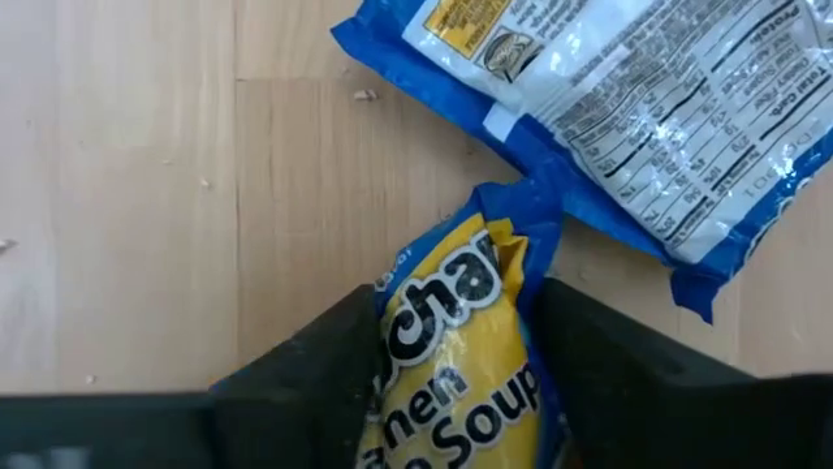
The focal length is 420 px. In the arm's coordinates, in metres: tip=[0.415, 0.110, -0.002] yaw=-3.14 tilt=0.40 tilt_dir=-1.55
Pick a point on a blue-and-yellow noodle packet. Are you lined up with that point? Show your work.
Blue-and-yellow noodle packet: pixel (454, 341)
Spot straight below the gripper: (456, 306)
Error right in the picture ~ -0.002 m
Error up in the picture ~ -0.005 m
Picture right, in the arm's axes = (cos(yaw), sin(yaw)) = (cos(-3.14), sin(-3.14)) = (-1.000, -0.002)
Picture up, in the arm's axes = (-sin(yaw), cos(yaw)) = (0.002, -1.000)
Move = error right * picture right + error up * picture up = -0.002 * (-1.000, -0.002) + (-0.005) * (0.002, -1.000) = (0.002, 0.005) m
Goal = tip + move = (0.415, 0.110) + (0.002, 0.005) = (0.417, 0.115) m
Length of the move = sqrt(0.002**2 + 0.005**2) = 0.005 m
Lined up (within 0.02 m)? 0.005 < 0.02, so yes
